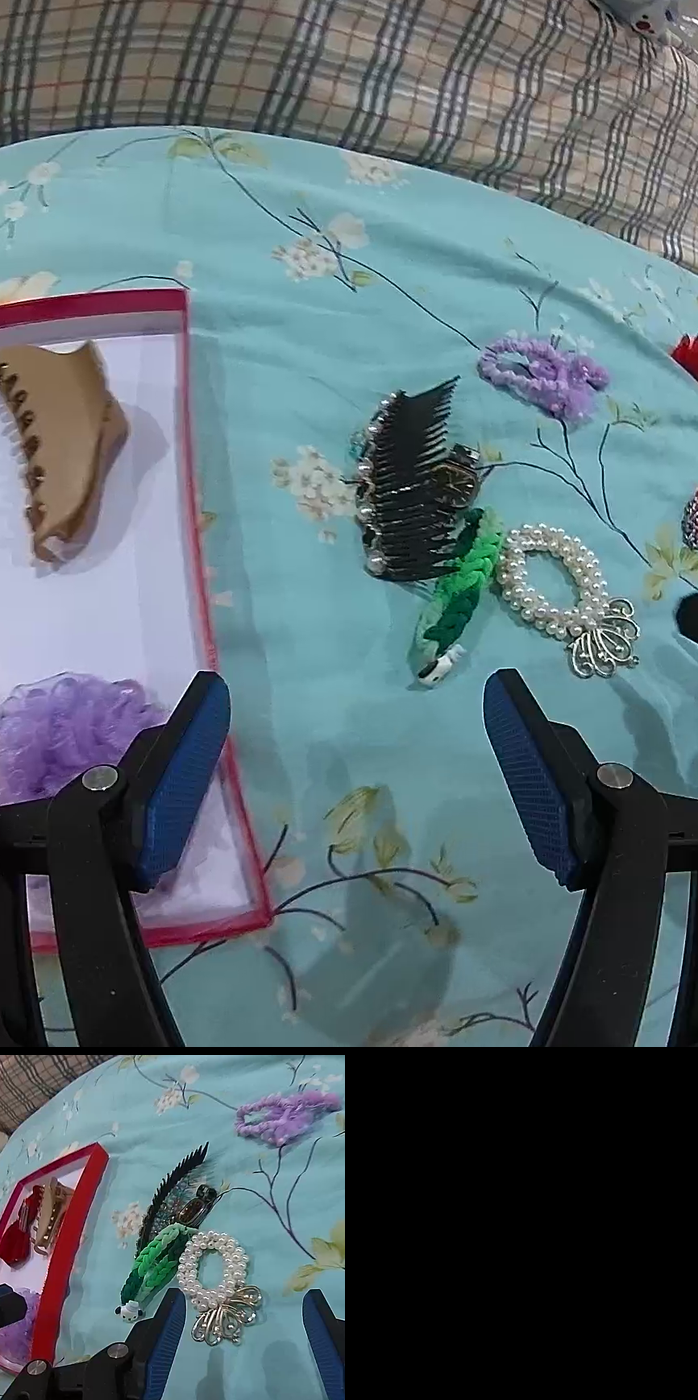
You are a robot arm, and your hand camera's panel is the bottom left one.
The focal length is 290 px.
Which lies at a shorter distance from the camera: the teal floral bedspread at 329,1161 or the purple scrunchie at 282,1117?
The teal floral bedspread is the nearer one.
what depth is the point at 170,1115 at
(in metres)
Maybe 0.334 m.
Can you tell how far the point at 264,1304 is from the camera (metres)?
It's roughly 0.155 m from the lens.
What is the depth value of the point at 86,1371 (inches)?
The camera is 3.0 in from the point at 86,1371.
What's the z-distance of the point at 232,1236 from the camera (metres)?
It's about 0.202 m away.
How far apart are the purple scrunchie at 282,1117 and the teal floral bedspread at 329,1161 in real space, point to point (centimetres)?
They're about 6.3 cm apart.
